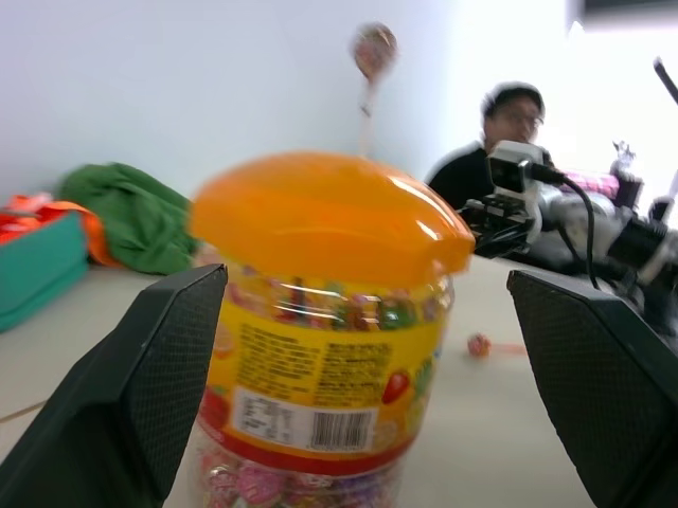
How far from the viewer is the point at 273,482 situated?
191 mm

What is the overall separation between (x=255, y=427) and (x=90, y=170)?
59.1cm

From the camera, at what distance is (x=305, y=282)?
161 mm

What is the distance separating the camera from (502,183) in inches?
16.17

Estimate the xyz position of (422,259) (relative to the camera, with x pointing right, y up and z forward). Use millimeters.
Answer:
(34, -1, 165)

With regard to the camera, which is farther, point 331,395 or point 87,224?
point 87,224

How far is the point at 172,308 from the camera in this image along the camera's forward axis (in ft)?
0.228

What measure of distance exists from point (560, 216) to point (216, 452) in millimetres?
396

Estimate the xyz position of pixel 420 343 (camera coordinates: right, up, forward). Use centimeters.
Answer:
(3.6, -3.7, 18.0)

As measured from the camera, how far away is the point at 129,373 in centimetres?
5.7

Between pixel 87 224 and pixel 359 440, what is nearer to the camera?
pixel 359 440

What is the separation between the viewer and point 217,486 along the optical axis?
20.7 centimetres

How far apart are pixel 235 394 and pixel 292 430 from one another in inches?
1.13

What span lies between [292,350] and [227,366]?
32 millimetres

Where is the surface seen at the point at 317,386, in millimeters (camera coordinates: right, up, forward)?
(-8, -53, 169)

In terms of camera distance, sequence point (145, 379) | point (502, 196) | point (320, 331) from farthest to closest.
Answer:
point (502, 196) → point (320, 331) → point (145, 379)

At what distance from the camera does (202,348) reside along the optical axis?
0.083 m

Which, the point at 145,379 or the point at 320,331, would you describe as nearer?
the point at 145,379

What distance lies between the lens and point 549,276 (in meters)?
0.090

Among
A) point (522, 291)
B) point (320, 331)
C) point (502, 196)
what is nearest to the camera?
point (522, 291)

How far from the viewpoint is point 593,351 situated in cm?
6.9

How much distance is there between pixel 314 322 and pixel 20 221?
1.679 feet

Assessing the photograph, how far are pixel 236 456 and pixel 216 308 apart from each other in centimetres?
12.8
